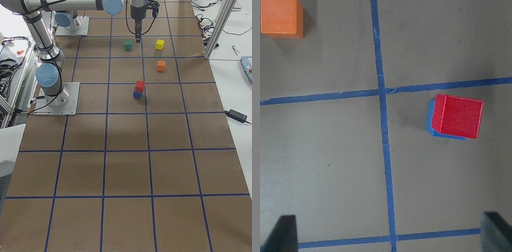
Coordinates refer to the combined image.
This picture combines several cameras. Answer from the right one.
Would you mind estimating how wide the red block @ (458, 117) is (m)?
0.060
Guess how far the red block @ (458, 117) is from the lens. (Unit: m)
0.381
